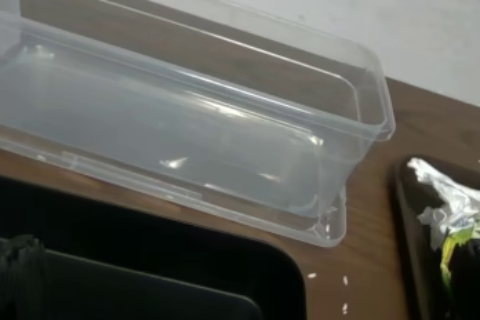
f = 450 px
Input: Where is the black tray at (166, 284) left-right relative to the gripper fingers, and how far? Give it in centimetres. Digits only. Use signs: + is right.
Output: -4.9
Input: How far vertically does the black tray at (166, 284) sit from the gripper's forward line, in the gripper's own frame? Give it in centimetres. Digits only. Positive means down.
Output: 14.0
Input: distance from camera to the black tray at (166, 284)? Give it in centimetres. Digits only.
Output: 26.5
